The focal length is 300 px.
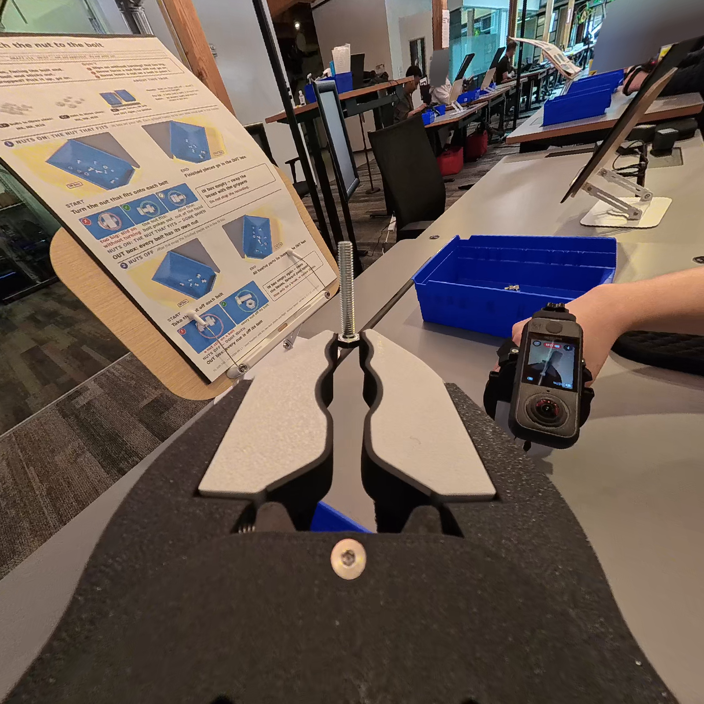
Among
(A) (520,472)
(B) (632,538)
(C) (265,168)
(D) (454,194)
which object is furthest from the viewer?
(D) (454,194)

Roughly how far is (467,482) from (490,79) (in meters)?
6.31

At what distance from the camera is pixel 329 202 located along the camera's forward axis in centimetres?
263.4

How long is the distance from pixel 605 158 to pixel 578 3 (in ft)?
22.92

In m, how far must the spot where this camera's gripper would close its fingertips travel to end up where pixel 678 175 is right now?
1.47

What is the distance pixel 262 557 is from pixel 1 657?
54.2 centimetres

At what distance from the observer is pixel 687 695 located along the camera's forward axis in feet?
0.69

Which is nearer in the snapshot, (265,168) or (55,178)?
(55,178)

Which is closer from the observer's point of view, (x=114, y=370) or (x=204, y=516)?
(x=204, y=516)

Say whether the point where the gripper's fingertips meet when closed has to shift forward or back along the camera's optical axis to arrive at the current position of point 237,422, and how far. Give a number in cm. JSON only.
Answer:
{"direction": "back", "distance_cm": 6.5}

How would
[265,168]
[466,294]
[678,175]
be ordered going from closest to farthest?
1. [265,168]
2. [466,294]
3. [678,175]

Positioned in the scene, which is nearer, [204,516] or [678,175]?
[204,516]

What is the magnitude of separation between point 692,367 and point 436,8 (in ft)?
22.86

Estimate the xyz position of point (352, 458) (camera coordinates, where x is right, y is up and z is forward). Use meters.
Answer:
(0.001, -0.148, 0.409)

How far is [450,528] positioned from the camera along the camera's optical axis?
0.198 ft

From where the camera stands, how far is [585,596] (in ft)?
0.16

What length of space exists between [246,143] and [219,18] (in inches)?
219.20

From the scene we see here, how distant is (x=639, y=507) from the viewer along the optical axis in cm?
29.8

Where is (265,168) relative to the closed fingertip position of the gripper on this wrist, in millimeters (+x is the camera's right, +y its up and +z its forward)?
(-132, 272, 308)

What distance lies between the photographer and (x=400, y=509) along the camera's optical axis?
0.234 ft

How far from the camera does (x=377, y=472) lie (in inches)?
2.78

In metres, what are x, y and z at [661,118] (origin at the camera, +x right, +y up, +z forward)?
(1.385, 1.044, 1.321)

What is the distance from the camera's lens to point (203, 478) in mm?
65

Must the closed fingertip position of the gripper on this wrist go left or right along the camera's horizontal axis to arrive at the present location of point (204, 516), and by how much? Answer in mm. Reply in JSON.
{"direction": "left", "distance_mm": 28}

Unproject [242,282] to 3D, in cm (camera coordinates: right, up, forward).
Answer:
(-15.4, 9.8, 41.5)

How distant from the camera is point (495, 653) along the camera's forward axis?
4.0 cm

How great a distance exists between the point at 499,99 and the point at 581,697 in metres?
6.55
